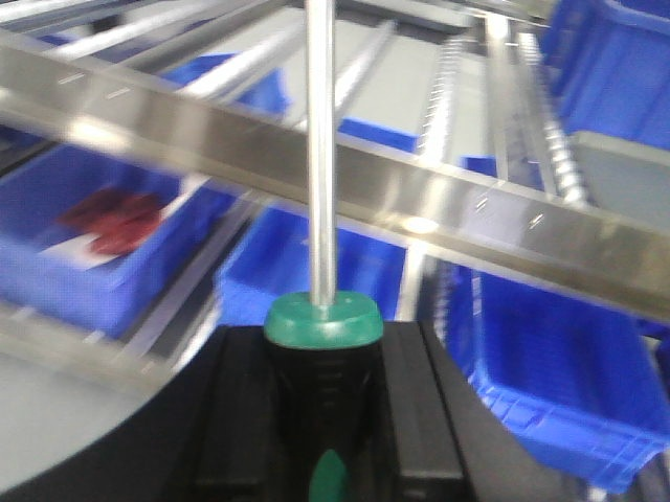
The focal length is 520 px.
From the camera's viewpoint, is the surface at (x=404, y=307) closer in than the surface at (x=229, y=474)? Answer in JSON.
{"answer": false}
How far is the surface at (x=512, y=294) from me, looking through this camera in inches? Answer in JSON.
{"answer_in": 43.8}
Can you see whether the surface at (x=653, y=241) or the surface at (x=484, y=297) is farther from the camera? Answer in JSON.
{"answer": "surface at (x=484, y=297)"}
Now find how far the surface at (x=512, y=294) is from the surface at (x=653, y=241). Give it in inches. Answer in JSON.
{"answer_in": 25.1}
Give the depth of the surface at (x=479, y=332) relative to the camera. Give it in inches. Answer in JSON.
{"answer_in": 36.0}
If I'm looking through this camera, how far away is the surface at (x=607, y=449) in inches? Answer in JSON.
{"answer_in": 31.9}
